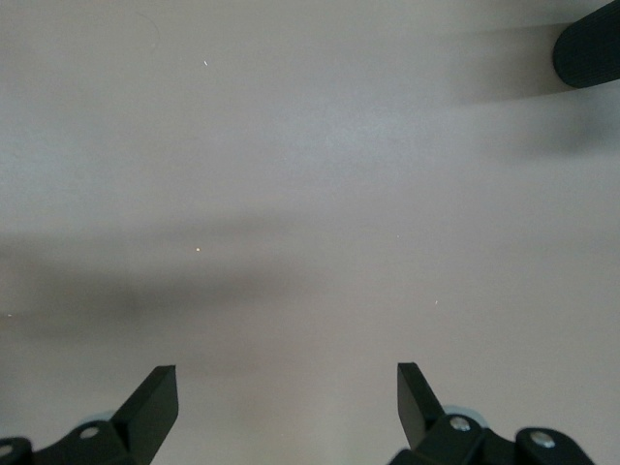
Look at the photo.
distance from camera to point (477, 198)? Looks like 585 millimeters.
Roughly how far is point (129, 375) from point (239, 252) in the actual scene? Approximately 278 millimeters.
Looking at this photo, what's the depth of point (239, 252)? Depth: 584 millimeters.
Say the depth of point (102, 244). Roughly 574 millimeters from the viewpoint.
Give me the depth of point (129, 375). 610 millimeters, roughly.
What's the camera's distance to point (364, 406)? Maybe 637 millimeters.
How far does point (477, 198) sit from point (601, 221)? It comes to 212 millimeters.
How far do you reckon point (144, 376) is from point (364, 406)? Approximately 371 millimeters.
